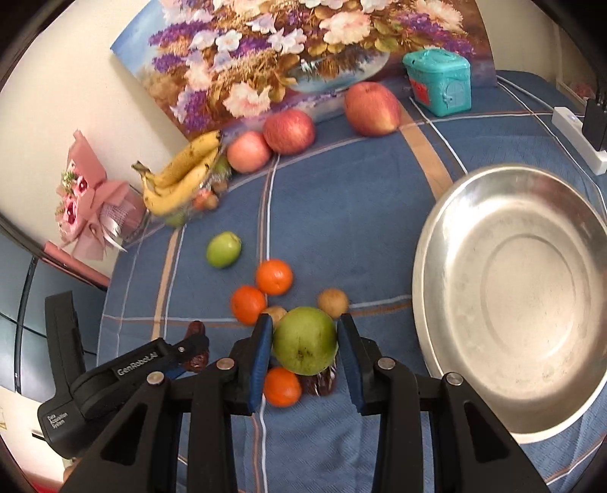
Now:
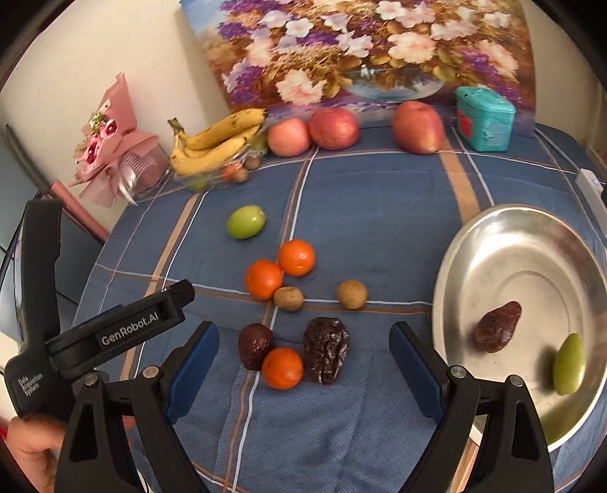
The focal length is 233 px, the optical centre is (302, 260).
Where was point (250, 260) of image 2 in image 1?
[235, 286]
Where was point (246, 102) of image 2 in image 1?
[200, 128]
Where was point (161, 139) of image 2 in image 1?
[133, 182]
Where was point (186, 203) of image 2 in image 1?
[170, 240]
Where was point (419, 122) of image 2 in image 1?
[371, 103]
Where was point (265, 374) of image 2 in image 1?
[267, 396]
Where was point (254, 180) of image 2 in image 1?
[225, 204]
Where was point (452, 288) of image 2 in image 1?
[432, 274]
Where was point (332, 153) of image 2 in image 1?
[293, 158]
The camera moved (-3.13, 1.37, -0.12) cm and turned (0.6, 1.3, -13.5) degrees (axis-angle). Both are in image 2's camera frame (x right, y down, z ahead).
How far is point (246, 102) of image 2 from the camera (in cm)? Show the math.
Same point in image 1: (200, 128)
Lens distortion: too large to triangulate
Estimated depth ≈ 36.0 cm
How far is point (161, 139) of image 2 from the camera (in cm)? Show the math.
Same point in image 1: (133, 182)
Lens distortion: too large to triangulate
Estimated depth ≈ 51.9 cm
